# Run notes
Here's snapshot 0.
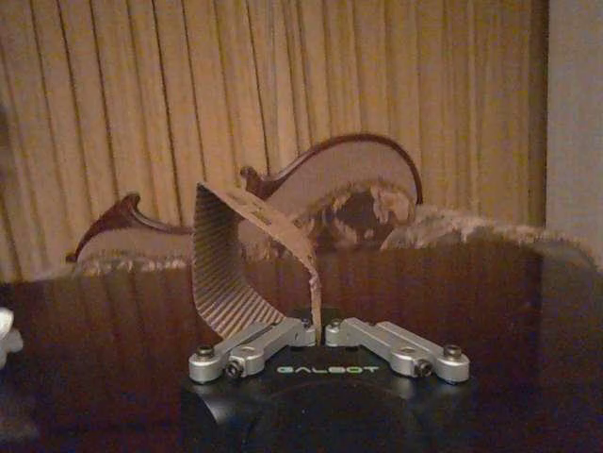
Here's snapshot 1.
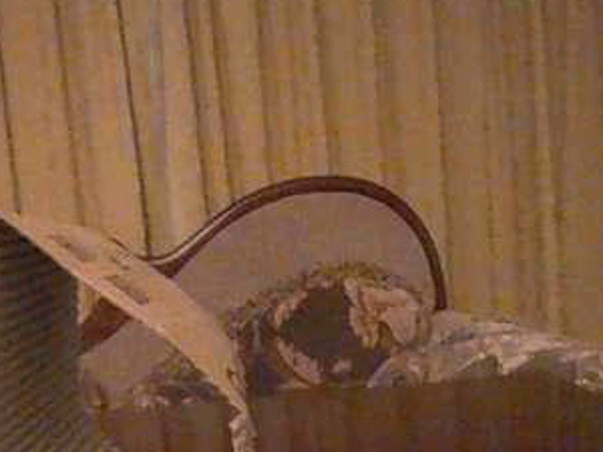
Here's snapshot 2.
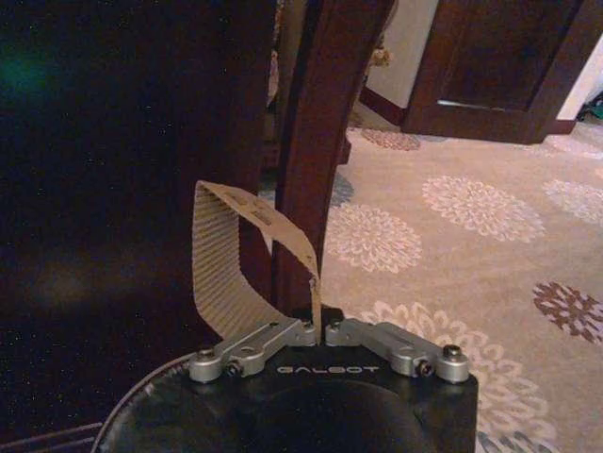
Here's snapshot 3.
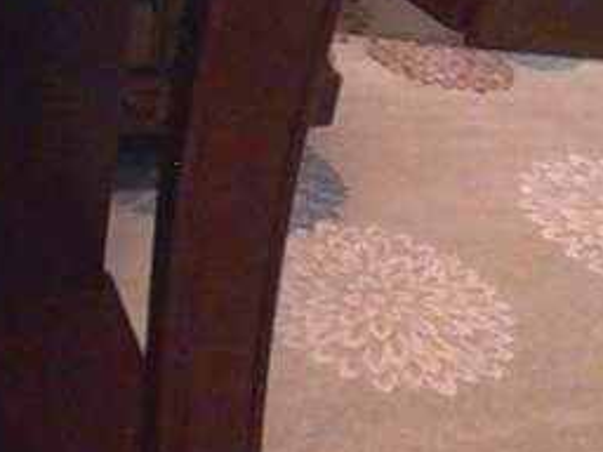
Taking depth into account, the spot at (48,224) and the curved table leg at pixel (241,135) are 0.4 m apart.
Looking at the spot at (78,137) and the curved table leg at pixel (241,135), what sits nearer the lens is the curved table leg at pixel (241,135).
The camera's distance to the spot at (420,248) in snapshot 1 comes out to 2.0 m.
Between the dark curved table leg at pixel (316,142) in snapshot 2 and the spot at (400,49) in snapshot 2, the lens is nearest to the dark curved table leg at pixel (316,142) in snapshot 2.
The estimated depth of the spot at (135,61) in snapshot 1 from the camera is 2.4 m.
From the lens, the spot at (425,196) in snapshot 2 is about 1.3 m away.
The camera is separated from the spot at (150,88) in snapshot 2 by 0.6 m.
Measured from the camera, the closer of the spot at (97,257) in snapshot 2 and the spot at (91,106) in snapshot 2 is the spot at (91,106) in snapshot 2.
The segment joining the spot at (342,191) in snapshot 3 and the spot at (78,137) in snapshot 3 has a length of 0.6 m.
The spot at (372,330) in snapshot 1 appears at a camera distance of 1.7 m.
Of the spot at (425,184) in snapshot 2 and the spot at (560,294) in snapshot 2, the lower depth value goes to the spot at (560,294) in snapshot 2.
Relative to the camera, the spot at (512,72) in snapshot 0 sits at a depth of 2.2 m.
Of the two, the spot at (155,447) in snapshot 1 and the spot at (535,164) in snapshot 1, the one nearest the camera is the spot at (155,447) in snapshot 1.
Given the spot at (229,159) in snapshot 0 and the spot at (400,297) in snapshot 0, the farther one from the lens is the spot at (229,159) in snapshot 0.
